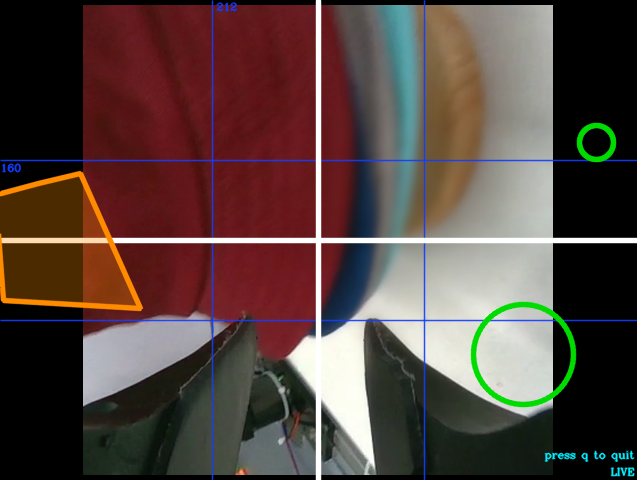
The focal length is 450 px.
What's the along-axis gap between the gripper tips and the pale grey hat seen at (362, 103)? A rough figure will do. Approx. 7 cm
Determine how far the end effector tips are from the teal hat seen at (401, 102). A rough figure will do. Approx. 9 cm
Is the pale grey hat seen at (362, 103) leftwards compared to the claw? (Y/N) N
